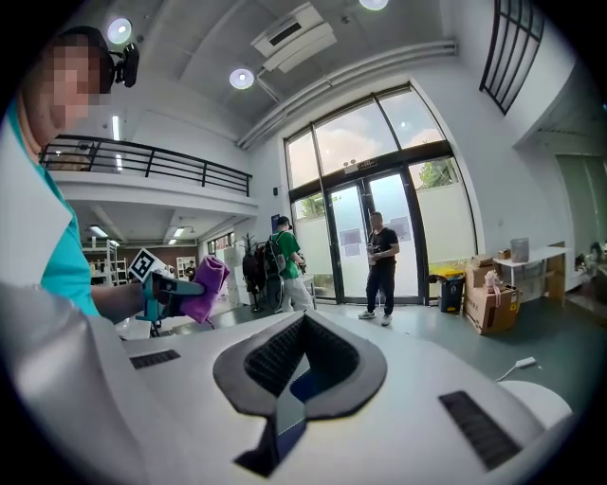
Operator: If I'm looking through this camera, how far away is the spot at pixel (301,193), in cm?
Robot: 334 centimetres
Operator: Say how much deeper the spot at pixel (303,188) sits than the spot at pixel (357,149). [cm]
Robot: 69 centimetres
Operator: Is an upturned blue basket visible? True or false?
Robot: false
